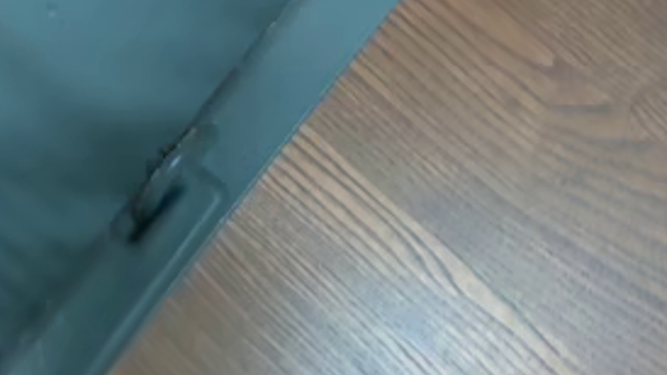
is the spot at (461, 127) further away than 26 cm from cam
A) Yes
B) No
A) Yes
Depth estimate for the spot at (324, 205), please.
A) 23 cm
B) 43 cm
B) 43 cm
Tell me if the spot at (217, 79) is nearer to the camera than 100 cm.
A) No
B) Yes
B) Yes
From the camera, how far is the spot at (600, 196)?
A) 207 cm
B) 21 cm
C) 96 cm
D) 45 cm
D) 45 cm
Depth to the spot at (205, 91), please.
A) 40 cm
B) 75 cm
A) 40 cm
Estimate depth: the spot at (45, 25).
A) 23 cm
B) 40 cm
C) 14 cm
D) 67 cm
B) 40 cm
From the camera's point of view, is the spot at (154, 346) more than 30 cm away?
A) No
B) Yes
B) Yes
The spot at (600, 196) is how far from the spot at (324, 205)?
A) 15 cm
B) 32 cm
A) 15 cm
